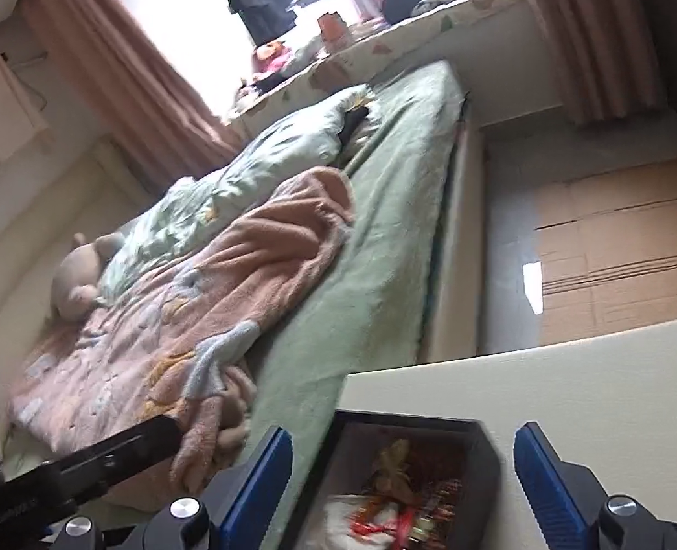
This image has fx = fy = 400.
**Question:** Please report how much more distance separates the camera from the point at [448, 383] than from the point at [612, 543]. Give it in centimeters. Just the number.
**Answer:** 24.4

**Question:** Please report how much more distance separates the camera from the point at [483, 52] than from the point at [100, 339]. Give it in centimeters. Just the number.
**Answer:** 35.6

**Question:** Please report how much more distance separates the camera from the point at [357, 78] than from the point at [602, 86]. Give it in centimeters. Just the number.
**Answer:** 47.0

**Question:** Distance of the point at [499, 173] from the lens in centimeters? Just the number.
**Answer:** 139.4

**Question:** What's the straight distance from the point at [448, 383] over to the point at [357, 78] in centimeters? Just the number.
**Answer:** 161.8

